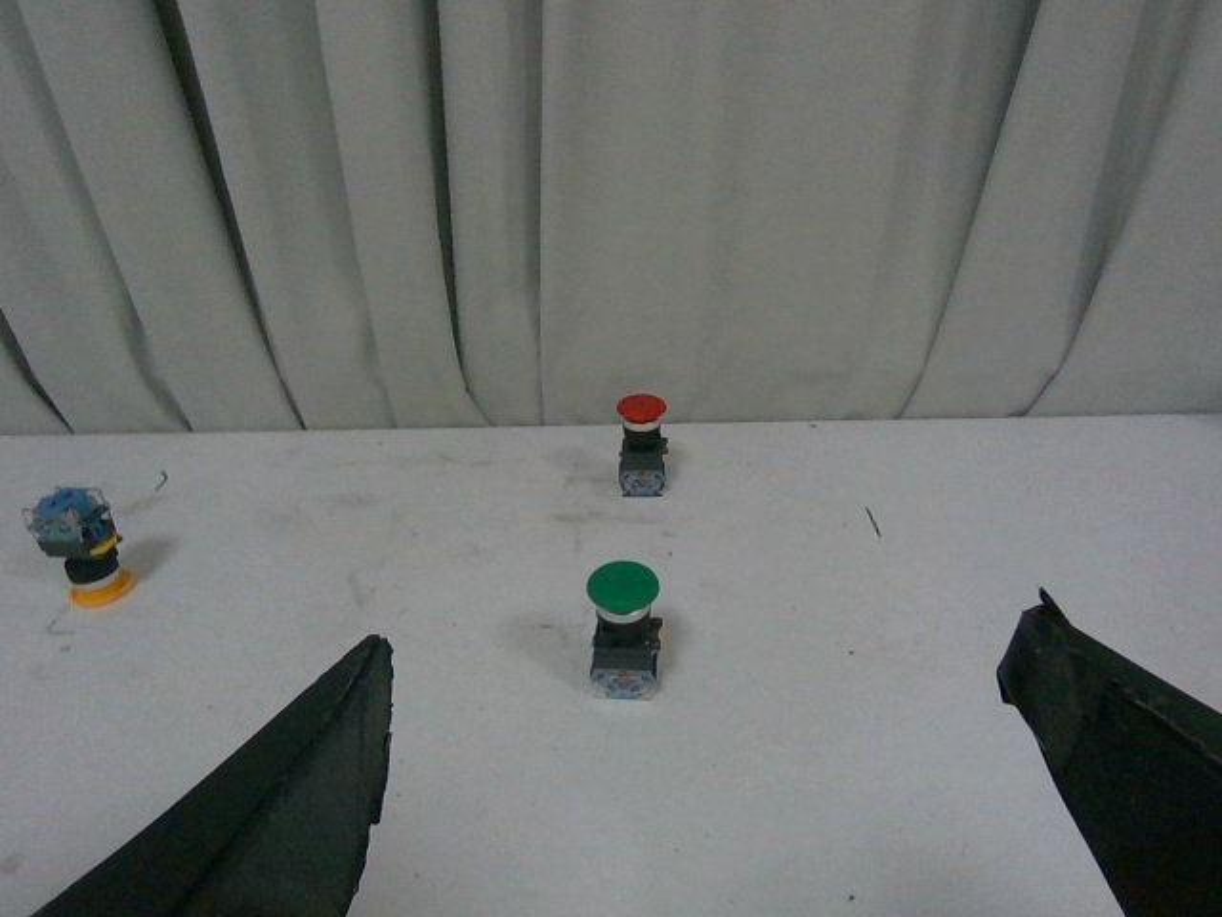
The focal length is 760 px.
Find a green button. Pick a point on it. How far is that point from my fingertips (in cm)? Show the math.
Where the fingertips would meet: pixel (671, 638), depth ≈ 10.0 cm
Green button: pixel (621, 587), depth ≈ 41.2 cm
Ahead = object depth − fingertip depth = 41.2 − 10.0 = 31.2 cm
Right of the fingertips ≈ -0.3 cm
Down from the fingertips ≈ 4.2 cm
Total distance = √(ahead² + right² + down²) = √(31.2² + (-0.3)² + 4.2²) = 31.5 cm
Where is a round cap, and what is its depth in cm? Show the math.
Position in the image: (638, 409)
Opposite edges: (617, 408), (665, 408)
Size in the image = 665 − 617 = 48 px
Real size ≈ 3.6 cm
Distance = focal length × real size ÷ size in the image = 760 × 3.6 ÷ 48 = 57.0 cm
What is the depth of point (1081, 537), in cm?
55.3
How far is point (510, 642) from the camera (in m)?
0.475
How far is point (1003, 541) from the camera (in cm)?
55.2
